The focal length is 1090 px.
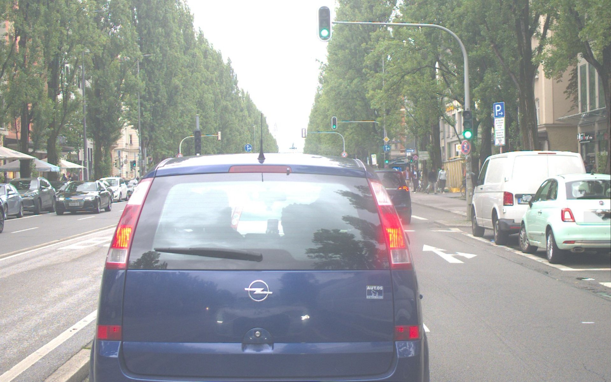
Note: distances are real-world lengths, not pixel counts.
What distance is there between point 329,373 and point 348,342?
16cm

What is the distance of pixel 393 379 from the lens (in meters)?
4.96

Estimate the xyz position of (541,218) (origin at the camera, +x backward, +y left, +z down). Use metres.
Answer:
(-19.59, -4.28, 0.57)

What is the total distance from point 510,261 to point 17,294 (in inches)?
361

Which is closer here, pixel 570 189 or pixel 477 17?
pixel 570 189

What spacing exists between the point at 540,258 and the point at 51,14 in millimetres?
53936

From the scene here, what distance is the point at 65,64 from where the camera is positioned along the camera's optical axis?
75262 millimetres

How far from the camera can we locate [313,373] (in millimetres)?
4903

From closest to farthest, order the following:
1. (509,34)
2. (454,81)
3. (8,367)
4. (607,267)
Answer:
(8,367) < (607,267) < (509,34) < (454,81)

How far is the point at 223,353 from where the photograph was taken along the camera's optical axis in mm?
4930

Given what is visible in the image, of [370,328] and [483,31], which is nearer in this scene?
[370,328]

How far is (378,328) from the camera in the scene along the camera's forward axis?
496 cm

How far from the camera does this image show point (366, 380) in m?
4.99

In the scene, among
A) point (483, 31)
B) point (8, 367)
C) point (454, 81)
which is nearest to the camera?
point (8, 367)

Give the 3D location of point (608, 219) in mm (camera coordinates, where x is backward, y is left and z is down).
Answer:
(-17637, -4929, 515)

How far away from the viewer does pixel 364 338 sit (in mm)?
4967

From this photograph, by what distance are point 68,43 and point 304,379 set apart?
217 ft

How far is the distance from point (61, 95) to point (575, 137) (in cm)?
3471

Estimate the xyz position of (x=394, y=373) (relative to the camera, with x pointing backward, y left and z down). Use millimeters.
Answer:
(-4944, -412, 837)

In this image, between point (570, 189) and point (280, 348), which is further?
point (570, 189)

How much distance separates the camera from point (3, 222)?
30083mm

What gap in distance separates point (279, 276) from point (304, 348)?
1.14ft

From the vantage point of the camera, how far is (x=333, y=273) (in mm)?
5082
